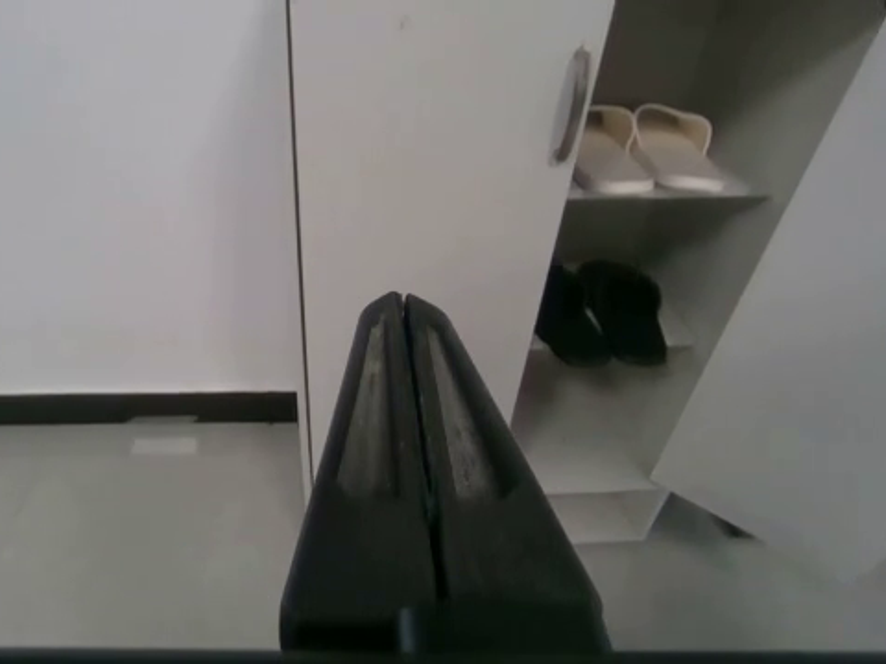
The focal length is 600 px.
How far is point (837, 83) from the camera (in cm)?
50.7
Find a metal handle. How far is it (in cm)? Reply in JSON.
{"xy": [580, 63], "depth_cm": 44.3}
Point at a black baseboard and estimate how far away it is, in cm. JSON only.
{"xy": [215, 406], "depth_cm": 102.8}
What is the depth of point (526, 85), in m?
0.456
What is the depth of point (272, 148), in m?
0.743
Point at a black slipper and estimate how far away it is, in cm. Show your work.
Pixel: (621, 288)
Edge pixels: (598, 321), (660, 302)
Span in pixels = sqrt((660 - 598)^2 + (321 - 302)^2) = 65 px
Actual span ≈ 8.3 cm
Distance from the camera = focal length * actual span / span in pixels = 600 * 8.3 / 65 = 76.6 cm
